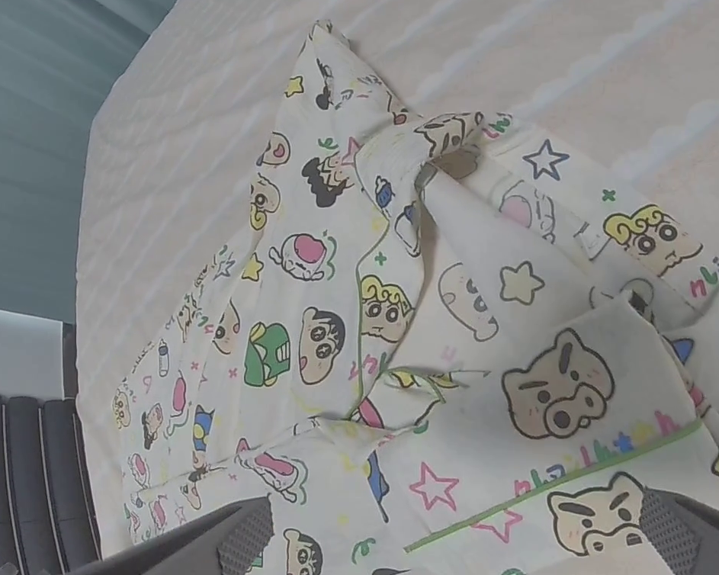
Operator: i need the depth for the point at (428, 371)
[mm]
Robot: About 221 mm.
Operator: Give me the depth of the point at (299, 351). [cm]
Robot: Its depth is about 28.0 cm.
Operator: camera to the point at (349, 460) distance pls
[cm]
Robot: Its depth is about 22.1 cm.
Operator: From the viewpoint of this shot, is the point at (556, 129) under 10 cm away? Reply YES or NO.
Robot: NO.
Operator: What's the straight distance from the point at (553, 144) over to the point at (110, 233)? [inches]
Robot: Around 27.9 in, point to point.
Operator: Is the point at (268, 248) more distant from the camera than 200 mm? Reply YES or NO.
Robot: YES.
